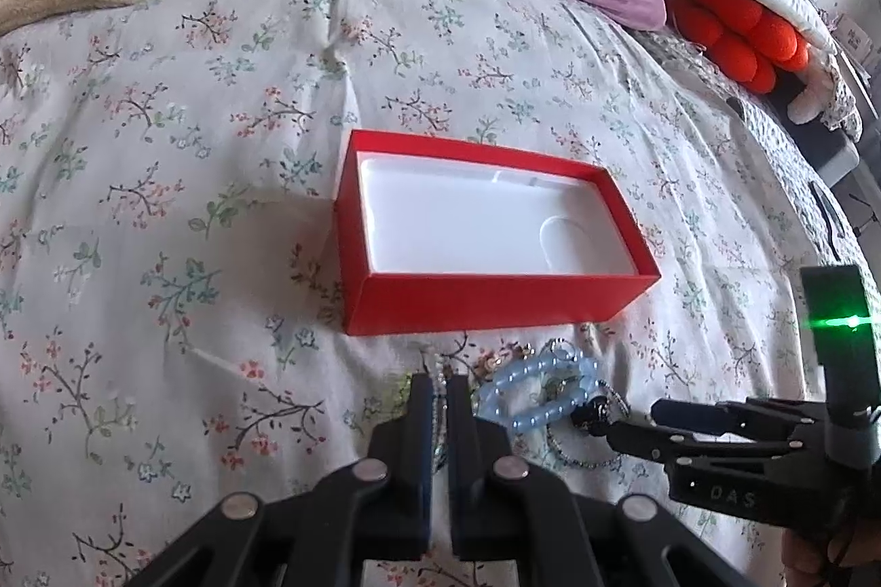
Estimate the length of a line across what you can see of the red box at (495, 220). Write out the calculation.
Real span ~ 10.8 cm
Endpoints: (492, 146), (501, 327)
Span in the image = sqrt((501 - 492)**2 + (327 - 146)**2) = 181 px
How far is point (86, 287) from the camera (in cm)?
16.8
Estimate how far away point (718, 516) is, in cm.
21.8
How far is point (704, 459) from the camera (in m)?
0.138
